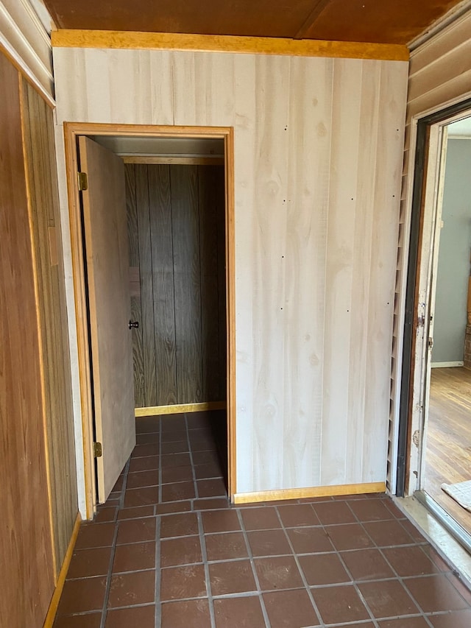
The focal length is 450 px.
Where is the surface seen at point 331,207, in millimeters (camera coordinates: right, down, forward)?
(501, -557, 2326)

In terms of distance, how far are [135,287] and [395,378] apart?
6.83 ft

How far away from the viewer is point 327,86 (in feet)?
7.29

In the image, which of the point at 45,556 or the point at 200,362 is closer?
the point at 45,556

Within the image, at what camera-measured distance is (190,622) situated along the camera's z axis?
1.73 metres

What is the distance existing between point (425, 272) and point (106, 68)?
1.88m

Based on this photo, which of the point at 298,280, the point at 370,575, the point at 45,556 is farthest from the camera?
the point at 298,280

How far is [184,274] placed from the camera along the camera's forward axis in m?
3.64

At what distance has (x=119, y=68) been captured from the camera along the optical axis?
6.81 ft

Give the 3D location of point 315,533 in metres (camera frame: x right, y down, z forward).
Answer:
(0.40, 1.11, 2.26)

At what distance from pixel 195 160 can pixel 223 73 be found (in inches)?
54.6

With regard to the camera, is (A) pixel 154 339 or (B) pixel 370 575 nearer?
(B) pixel 370 575

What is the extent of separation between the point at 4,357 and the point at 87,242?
109cm

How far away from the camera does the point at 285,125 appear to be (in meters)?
2.23

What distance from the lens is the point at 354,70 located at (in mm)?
2225

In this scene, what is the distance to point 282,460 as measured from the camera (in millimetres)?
2520

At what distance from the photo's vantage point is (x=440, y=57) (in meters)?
2.04

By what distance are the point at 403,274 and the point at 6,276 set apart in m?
1.93

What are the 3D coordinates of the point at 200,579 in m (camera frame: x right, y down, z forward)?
(-0.15, 1.16, 1.95)

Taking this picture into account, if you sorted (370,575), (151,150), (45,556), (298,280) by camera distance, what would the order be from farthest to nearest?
(151,150), (298,280), (370,575), (45,556)

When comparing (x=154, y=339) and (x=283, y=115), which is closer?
(x=283, y=115)

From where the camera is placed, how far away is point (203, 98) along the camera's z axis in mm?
2152

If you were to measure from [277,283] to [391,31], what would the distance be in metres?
1.29
